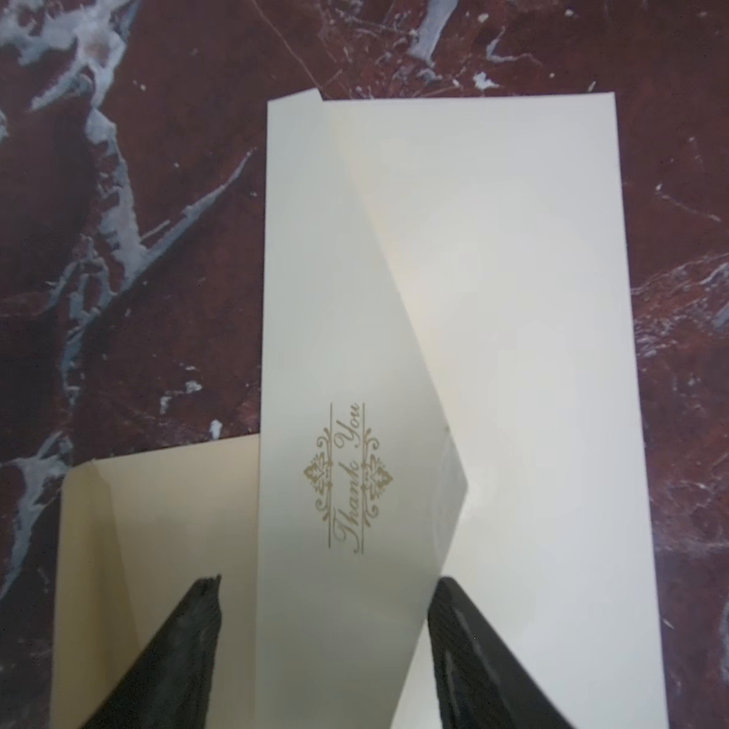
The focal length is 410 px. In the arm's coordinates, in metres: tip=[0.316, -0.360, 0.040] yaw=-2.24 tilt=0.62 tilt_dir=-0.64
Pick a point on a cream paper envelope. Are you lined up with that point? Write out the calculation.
Cream paper envelope: at (361, 492)
Going straight down, the gripper lands at: (323, 562)
Offset right in the image ≈ 0.011 m
Offset up in the image ≈ 0.018 m
Image right, in the arm's axes = (cos(yaw), sin(yaw)) = (cos(-2.24), sin(-2.24)) = (-0.620, -0.784)
Image up, in the arm's axes = (-sin(yaw), cos(yaw)) = (0.784, -0.620)
Move = offset right × image right + offset up × image up = 0.011 × (-0.620, -0.784) + 0.018 × (0.784, -0.620) = (0.007, -0.020) m
Target = tip + move = (0.316, -0.360) + (0.007, -0.020) = (0.323, -0.380) m
Distance to move = √(0.007² + (-0.020)²) = 0.021 m
Lined up (within 0.02 m)? 0.021 ≥ 0.02, so no
